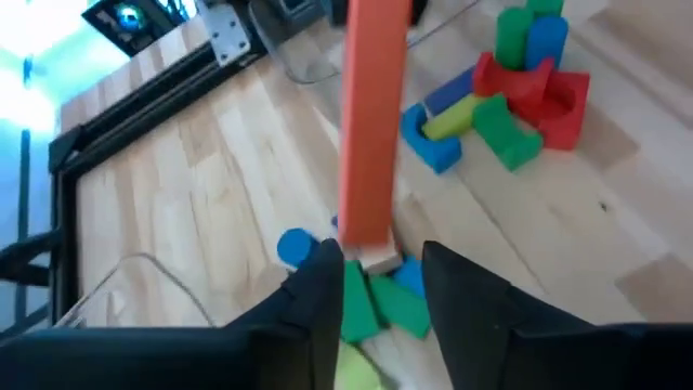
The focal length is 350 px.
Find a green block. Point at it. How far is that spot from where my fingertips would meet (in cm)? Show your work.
Where the fingertips would meet: pixel (382, 260), depth ≈ 11.0 cm
Green block: pixel (515, 146), depth ≈ 29.3 cm
Forward = object depth - fingertip depth = 29.3 - 11.0 = 18.3 cm
Right of the fingertips ≈ 12.9 cm
Down from the fingertips ≈ -6.3 cm
Straight-line distance = sqrt(forward^2 + right^2 + down^2) = sqrt(18.3^2 + 12.9^2 + (-6.3)^2) = 23.3 cm
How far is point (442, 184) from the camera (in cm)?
32.9
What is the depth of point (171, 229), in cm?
41.7
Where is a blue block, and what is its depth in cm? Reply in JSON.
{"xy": [547, 36], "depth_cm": 28.8}
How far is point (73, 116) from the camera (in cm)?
58.6
